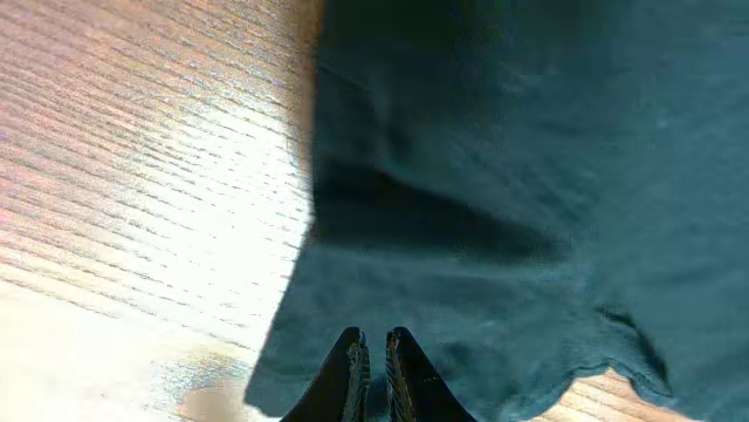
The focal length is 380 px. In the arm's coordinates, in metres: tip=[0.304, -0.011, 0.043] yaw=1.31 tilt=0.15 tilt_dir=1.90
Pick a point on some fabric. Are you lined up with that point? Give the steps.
Fabric: pixel (529, 232)
Spot straight below the gripper: (357, 249)
Offset right in the image ≈ 0.070 m
Offset up in the image ≈ 0.003 m
Image right, in the arm's axes = (cos(yaw), sin(yaw)) = (cos(1.31), sin(1.31)) = (0.258, 0.966)
Image up, in the arm's axes = (-sin(yaw), cos(yaw)) = (-0.966, 0.258)
Move = offset right · image right + offset up · image up = 0.070 · (0.258, 0.966) + 0.003 · (-0.966, 0.258) = (0.015, 0.068) m
New position = tip + move = (0.304, -0.011) + (0.015, 0.068) = (0.319, 0.057) m
Distance to move = √(0.015² + 0.068²) = 0.070 m
Lined up (within 0.02 m)? 0.070 ≥ 0.02, so no
